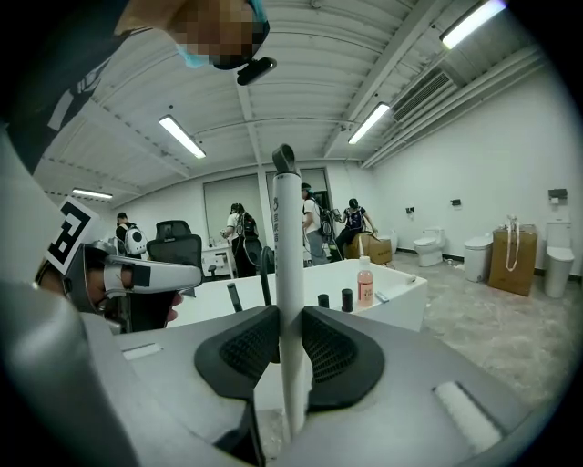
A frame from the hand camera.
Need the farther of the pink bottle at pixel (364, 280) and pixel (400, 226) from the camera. Pixel (400, 226) is the more distant one.
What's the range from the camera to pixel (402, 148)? Roughly 218.3 cm.
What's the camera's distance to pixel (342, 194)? Its depth is about 328.3 cm.
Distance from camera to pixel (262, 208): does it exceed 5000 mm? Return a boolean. false
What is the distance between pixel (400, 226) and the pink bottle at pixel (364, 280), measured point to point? I'd say 320.7 cm.
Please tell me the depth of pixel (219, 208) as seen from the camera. Close to 314.9 cm.
